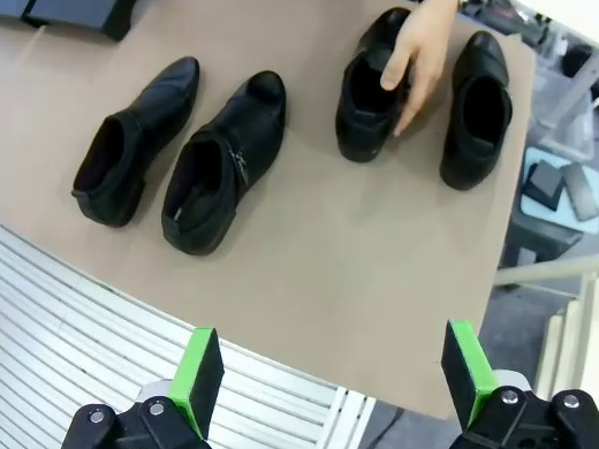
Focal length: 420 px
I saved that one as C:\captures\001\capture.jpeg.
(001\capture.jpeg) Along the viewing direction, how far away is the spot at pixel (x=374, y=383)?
Maybe 470 mm.
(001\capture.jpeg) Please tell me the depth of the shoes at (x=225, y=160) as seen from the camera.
Looks like 458 mm.
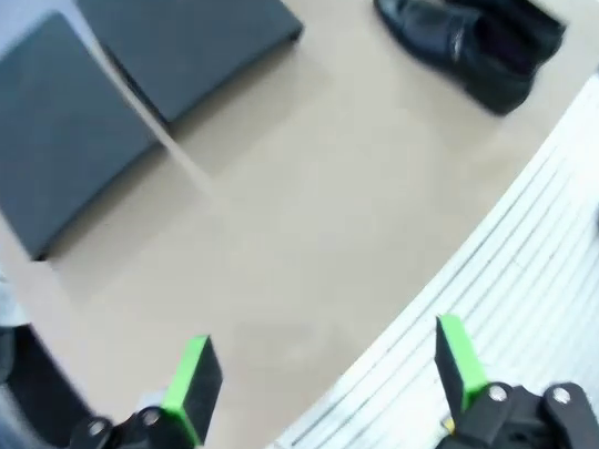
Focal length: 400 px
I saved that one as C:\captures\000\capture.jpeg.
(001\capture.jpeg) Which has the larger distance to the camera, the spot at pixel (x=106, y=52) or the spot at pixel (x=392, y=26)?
The farther one is the spot at pixel (x=106, y=52).
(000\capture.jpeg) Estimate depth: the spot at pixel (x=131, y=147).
427 mm.
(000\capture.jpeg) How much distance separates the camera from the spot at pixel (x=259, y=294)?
The spot at pixel (x=259, y=294) sits about 463 mm away.
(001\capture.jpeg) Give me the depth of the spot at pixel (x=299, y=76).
The depth is 588 mm.
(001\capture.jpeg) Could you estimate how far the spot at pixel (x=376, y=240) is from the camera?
The spot at pixel (x=376, y=240) sits about 518 mm away.
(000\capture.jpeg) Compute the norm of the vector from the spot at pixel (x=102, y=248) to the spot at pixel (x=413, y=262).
Close to 388 mm.
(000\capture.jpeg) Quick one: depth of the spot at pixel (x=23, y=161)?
Around 401 mm.
